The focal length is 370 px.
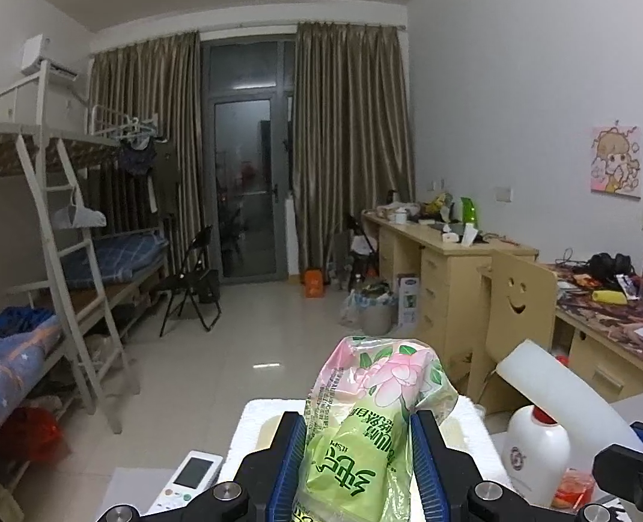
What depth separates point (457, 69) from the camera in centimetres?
248.7

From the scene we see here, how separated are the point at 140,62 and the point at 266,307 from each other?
2909mm

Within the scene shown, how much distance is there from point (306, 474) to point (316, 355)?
2.222 meters

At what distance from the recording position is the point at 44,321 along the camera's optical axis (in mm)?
1341

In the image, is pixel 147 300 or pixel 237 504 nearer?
pixel 237 504

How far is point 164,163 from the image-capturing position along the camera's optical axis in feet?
10.131

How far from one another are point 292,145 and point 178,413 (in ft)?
8.989

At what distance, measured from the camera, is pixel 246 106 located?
3.567m

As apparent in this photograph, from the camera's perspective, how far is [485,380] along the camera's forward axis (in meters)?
1.360

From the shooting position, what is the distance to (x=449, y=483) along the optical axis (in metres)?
0.073

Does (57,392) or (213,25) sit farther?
(213,25)

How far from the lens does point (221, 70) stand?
3429 mm

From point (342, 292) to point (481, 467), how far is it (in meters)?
3.253

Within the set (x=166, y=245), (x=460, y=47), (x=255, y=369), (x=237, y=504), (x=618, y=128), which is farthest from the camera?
(x=166, y=245)

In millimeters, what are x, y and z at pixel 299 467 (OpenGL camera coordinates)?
(-7, -57, -91)

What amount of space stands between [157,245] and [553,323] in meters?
3.136

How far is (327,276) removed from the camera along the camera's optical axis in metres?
3.602

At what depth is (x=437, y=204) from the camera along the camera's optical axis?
8.999 feet

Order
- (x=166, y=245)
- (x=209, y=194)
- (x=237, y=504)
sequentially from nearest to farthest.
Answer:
(x=237, y=504) < (x=166, y=245) < (x=209, y=194)

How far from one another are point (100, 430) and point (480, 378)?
6.031 feet

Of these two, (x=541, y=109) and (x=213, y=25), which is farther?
(x=213, y=25)

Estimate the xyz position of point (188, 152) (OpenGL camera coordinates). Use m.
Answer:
(-1.302, 1.102, -3.386)

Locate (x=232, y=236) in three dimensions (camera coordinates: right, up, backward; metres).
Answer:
(-0.928, 0.268, -3.818)
